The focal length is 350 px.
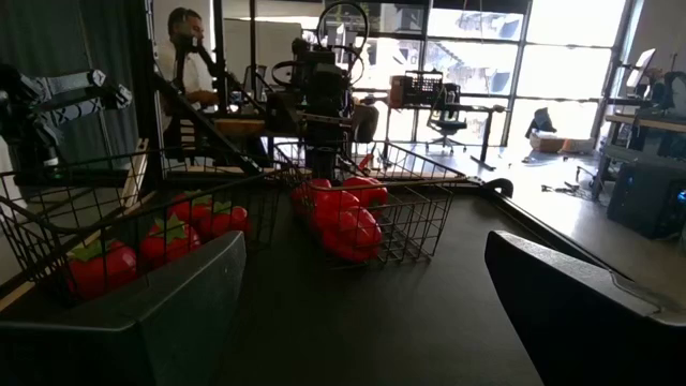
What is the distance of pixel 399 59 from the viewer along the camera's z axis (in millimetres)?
3864

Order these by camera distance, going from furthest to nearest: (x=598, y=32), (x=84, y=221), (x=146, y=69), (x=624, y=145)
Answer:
1. (x=598, y=32)
2. (x=624, y=145)
3. (x=146, y=69)
4. (x=84, y=221)

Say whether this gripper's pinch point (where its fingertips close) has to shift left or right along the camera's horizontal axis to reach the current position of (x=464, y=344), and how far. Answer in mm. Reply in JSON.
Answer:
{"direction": "right", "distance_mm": 104}

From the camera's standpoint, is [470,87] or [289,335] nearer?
[289,335]

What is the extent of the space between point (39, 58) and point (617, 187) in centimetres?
453.0

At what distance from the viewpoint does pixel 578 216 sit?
9.380ft

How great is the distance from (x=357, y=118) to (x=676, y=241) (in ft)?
10.25

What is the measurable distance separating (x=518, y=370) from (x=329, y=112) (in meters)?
0.43

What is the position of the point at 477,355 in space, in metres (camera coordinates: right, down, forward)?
(0.122, 0.149, 0.312)

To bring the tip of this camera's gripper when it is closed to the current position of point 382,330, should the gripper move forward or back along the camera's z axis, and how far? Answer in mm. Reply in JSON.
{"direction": "forward", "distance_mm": 228}

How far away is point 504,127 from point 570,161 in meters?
0.78

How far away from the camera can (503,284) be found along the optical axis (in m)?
0.10

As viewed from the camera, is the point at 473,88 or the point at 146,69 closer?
the point at 146,69

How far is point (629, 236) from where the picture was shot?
8.374 ft

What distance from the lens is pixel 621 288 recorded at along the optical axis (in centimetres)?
6.9

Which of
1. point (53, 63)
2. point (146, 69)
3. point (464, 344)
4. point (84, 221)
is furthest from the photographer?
point (53, 63)

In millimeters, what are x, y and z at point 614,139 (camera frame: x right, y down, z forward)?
(2503, -457, 3161)

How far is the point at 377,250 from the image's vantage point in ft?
1.53

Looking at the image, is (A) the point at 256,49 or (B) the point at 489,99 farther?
(B) the point at 489,99

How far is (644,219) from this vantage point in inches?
106.43

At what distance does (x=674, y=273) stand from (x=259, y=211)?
265.1cm

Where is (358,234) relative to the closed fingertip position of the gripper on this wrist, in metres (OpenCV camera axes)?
(0.012, 0.039, 0.346)

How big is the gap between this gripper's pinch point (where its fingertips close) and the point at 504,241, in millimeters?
37

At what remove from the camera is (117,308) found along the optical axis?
0.202ft

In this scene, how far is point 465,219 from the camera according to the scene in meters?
0.60

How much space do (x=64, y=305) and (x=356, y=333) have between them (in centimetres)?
29.9

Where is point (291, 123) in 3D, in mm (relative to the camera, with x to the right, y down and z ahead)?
(-82, -107, 565)
